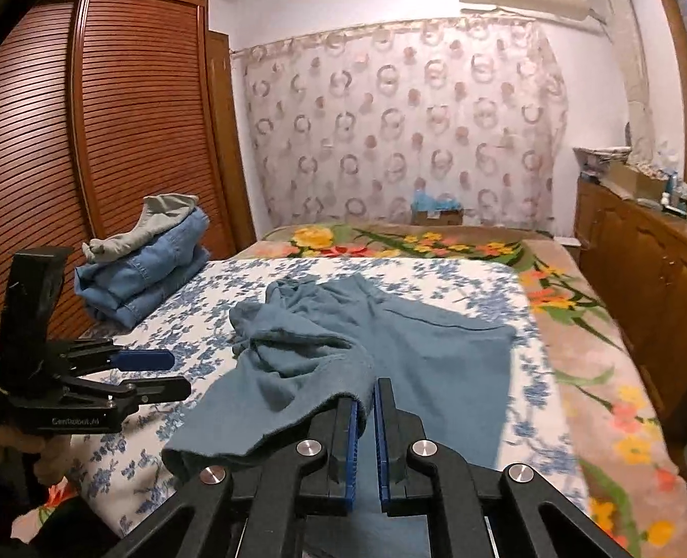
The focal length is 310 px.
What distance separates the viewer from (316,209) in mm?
2499

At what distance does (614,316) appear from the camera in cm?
126.2

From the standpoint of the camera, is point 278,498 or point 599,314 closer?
point 278,498

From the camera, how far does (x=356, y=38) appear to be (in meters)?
1.845

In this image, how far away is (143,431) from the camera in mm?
205

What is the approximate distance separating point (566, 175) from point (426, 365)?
231.2 cm

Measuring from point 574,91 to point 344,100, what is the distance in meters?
1.649

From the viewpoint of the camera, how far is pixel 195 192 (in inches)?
52.80

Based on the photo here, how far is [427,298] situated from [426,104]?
6.878 feet

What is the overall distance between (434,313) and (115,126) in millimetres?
1256

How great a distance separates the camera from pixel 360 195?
2351 mm

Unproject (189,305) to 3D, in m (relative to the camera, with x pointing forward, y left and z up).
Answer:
(0.400, 0.208, -0.031)

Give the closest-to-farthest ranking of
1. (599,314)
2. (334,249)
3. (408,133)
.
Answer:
(599,314) → (334,249) → (408,133)

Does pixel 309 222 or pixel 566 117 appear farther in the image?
pixel 309 222

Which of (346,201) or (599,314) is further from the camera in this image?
(346,201)

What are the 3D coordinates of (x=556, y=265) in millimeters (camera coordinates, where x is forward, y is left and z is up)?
(1091, -848, 76)

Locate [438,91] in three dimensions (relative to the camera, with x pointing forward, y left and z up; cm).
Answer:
(186.7, -61.9, 129.5)

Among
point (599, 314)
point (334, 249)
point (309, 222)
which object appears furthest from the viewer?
point (309, 222)

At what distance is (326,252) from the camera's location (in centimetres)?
133.2

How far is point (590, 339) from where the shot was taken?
0.621 meters

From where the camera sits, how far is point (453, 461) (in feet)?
0.227

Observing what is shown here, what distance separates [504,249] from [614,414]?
972 millimetres

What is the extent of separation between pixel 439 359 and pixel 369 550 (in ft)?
0.452
